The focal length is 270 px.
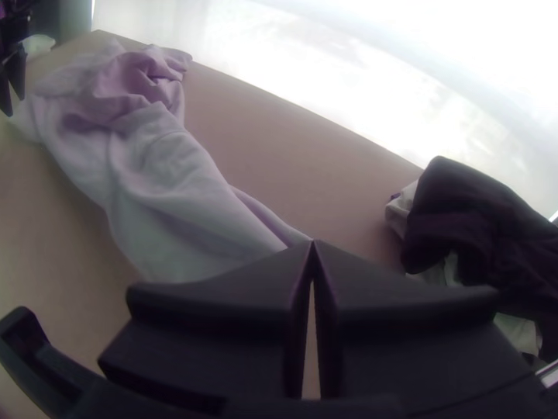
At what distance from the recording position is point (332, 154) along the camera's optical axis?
412 millimetres

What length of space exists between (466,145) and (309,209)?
1.528ft

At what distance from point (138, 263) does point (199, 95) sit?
0.325 metres

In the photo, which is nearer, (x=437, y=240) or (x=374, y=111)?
(x=437, y=240)

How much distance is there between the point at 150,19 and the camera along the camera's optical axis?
0.651 meters

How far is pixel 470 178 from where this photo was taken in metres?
0.255

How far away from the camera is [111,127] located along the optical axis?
0.278 meters

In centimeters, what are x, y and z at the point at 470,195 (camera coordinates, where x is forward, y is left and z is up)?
(23.9, -20.9, 1.0)

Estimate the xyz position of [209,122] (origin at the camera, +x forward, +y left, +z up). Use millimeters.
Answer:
(393, 112, 133)

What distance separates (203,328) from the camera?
1.63 inches

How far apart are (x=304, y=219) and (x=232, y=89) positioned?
300 mm

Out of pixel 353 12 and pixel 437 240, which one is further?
pixel 353 12

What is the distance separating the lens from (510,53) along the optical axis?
1.040 feet

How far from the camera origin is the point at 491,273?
19.7cm

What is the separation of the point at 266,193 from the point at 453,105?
474 mm

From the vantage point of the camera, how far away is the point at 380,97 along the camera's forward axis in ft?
1.805

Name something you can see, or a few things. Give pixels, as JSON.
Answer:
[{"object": "t-shirt", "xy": [167, 187]}]

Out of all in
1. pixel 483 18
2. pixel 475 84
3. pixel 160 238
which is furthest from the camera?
pixel 475 84
